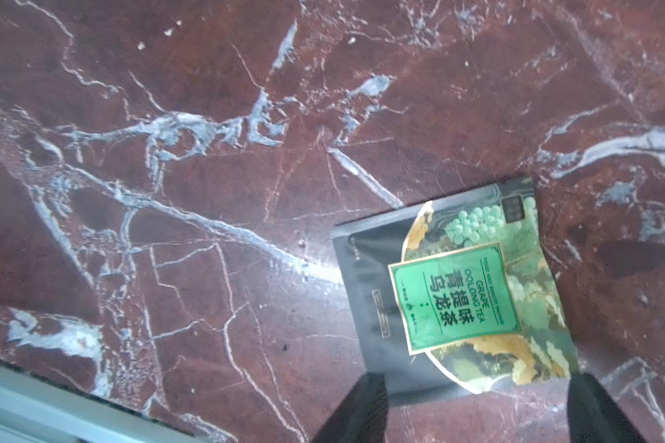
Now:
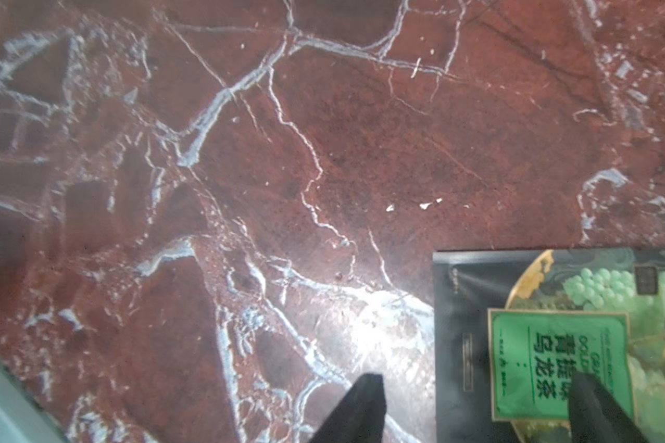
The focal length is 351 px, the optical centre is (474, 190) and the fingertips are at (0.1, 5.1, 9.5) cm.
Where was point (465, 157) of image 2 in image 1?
out of view
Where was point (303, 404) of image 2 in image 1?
[126, 233]
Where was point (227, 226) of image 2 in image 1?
[9, 116]
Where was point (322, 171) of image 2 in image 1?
[72, 35]
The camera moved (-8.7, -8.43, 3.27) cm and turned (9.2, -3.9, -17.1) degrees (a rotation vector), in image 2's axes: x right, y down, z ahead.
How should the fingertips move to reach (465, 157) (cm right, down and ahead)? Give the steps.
Match in image 1: out of view, so can't triangulate
Estimated depth ≈ 15.1 cm
Right of the camera = (x - centre x) × depth / focal length = (465 - 474) × 15.1 / 351 = -0.4 cm
Down from the camera = (y - centre y) × depth / focal length = (157 - 190) × 15.1 / 351 = -1.4 cm
From the fingertips = (right, down, depth) - fingertips = (-0.4, -1.4, 15.1) - (0.1, 5.1, 9.5) = (-0.5, -6.5, 5.6) cm
Between the fingers? no
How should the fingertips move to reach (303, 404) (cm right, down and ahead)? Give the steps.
Match in image 1: (126, 233)
Lens distortion: small
Corrected for the turn = (126, 233) rotated by (-9.2, 3.9, 17.1) degrees = (162, 189)
Parallax in y = 189 - 404 = -215 px
Pixels from centre = 189 - 190 = -1 px
Depth = (focal length × move down - pixels from centre × move ahead) / parallax = (351 × (-8.43) - (-1) × 3.27) / (-215) = (-2958.93 - (-3.27)) / (-215) = -2955.66 / (-215) = 13.7 cm
Right of the camera ≈ -6.7 cm
Down from the camera ≈ 7.7 cm
From the fingertips = (right, down, depth) - fingertips = (-6.7, 7.7, 13.7) - (0.1, 5.1, 9.5) = (-6.8, 2.6, 4.2) cm
Between the fingers? no
